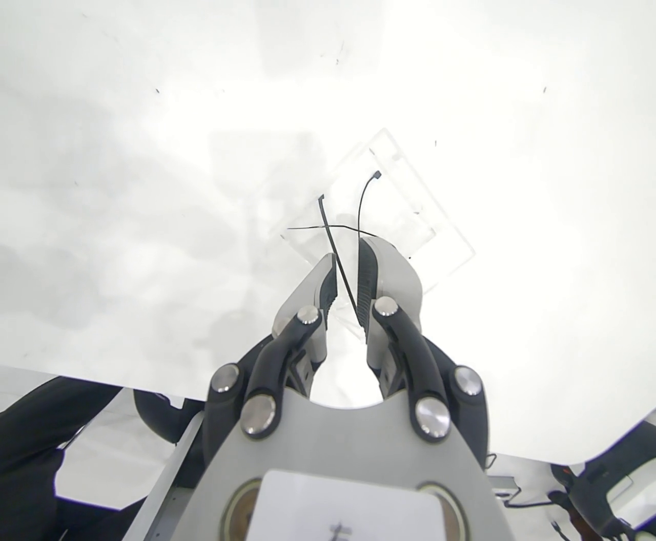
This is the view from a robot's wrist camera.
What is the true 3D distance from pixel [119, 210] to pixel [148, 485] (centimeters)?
About 190.7 cm apart.

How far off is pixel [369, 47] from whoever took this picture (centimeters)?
About 13.1 cm.

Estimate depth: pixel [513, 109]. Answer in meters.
It's about 0.152 m away.

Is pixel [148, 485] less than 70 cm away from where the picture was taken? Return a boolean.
False

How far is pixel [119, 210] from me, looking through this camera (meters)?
The depth is 0.144 m.

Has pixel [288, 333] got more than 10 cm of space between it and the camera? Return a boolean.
False

